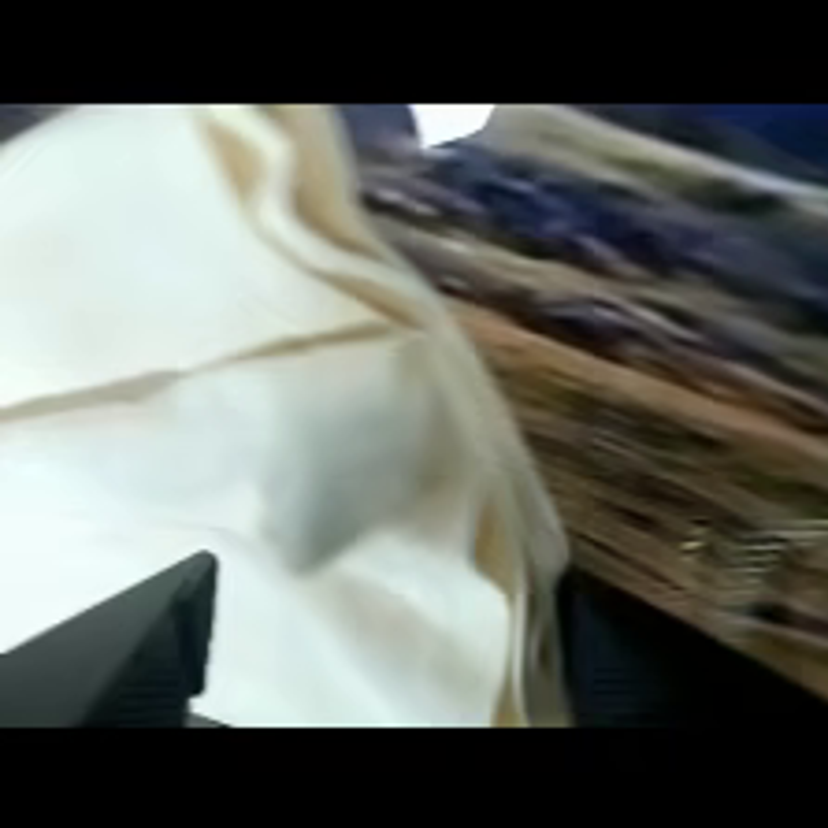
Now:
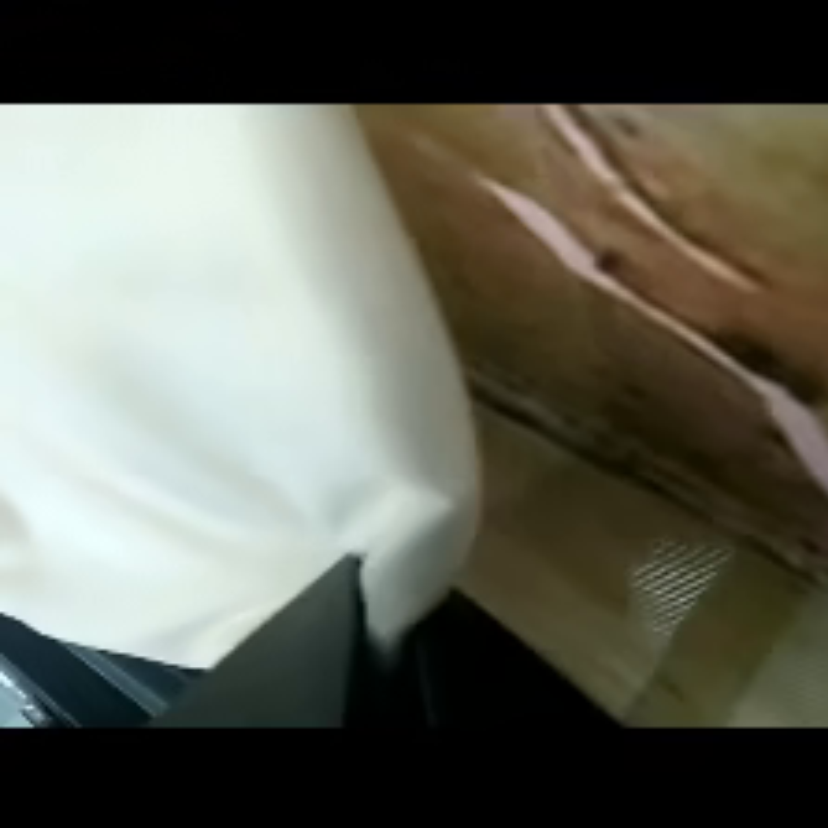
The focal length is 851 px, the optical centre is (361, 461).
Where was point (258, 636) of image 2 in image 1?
on the gripper
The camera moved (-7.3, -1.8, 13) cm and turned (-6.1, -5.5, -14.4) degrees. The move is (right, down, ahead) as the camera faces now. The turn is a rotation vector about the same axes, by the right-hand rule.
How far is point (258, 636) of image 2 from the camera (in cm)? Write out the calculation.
In image 1: it moves with the camera, so can't triangulate
Depth ≈ 12.0 cm
